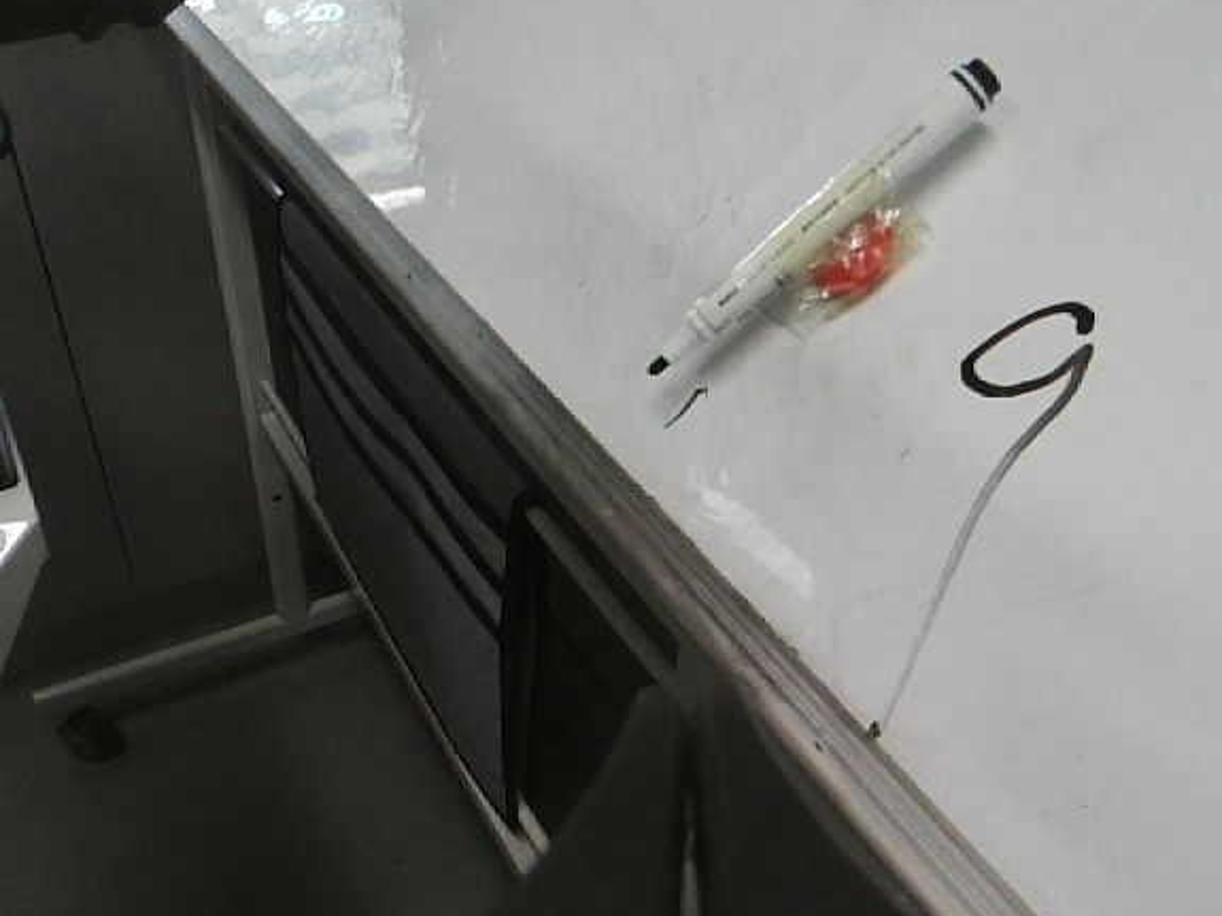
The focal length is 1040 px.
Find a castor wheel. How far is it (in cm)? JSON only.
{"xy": [86, 736], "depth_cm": 118.6}
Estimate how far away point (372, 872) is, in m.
1.125
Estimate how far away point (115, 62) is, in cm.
87.8
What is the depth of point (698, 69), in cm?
41.4
